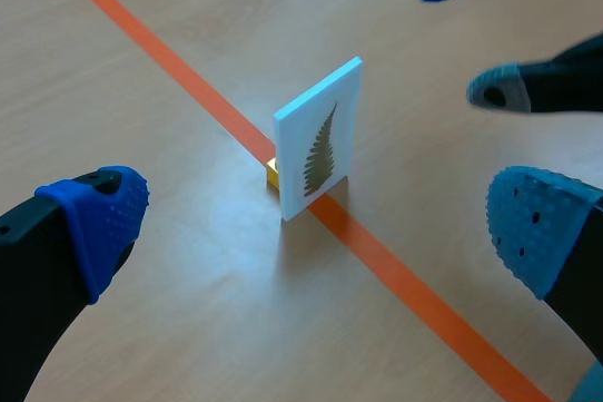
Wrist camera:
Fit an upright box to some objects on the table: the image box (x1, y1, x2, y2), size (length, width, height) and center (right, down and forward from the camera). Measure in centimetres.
white rectangular card: [274, 58, 363, 220], [6.9, 2.2, 9.6], [1.1, -3.1, 27.7] cm

